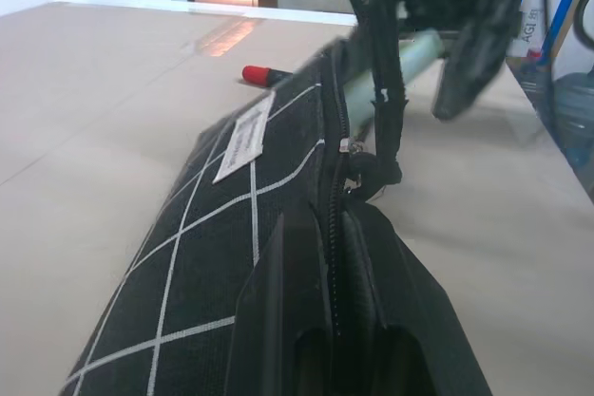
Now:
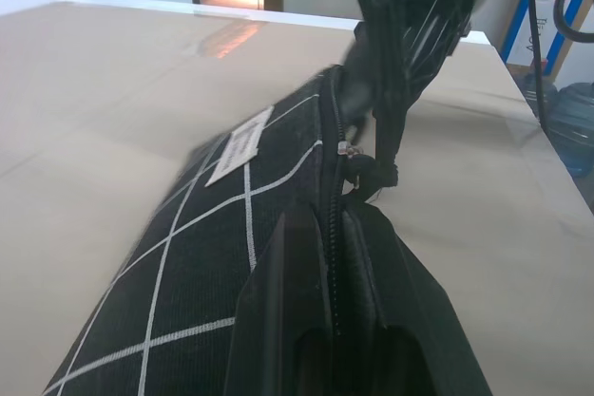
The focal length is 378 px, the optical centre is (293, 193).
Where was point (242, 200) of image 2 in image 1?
[248, 200]
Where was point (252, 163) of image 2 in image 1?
[257, 162]
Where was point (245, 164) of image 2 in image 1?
[251, 162]
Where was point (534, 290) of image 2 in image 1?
[540, 285]
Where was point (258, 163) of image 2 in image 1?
[263, 162]
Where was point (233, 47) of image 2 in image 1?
[230, 46]
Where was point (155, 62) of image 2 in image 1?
[153, 62]
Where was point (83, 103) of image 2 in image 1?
[82, 105]
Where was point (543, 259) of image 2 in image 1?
[548, 254]
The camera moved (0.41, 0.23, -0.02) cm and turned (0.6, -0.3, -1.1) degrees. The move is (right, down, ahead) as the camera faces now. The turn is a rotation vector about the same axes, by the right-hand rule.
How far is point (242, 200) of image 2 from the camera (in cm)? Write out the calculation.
Match in image 1: (248, 200)
Lens distortion: small
Corrected for the turn = (248, 200) rotated by (-0.6, 0.3, 1.1) degrees = (250, 203)
Disparity in x = 250 − 242 = 8 px, too small to triangulate
Depth ≈ 14.3 cm
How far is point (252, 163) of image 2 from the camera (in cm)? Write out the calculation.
Match in image 1: (257, 162)
Lens distortion: small
Corrected for the turn = (257, 162) rotated by (-0.6, 0.3, 1.1) degrees = (260, 165)
Disparity in x = 260 − 252 = 8 px, too small to triangulate
Depth ≈ 15.8 cm
